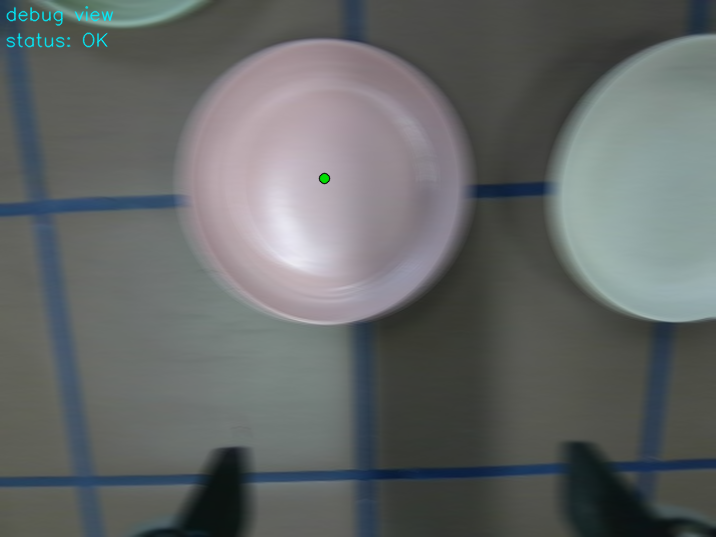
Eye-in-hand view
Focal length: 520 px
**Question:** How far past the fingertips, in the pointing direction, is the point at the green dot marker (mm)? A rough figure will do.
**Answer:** About 240 mm

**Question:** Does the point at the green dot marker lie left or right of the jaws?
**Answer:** Left

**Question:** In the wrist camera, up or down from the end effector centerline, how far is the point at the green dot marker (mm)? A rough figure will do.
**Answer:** Up: 100 mm

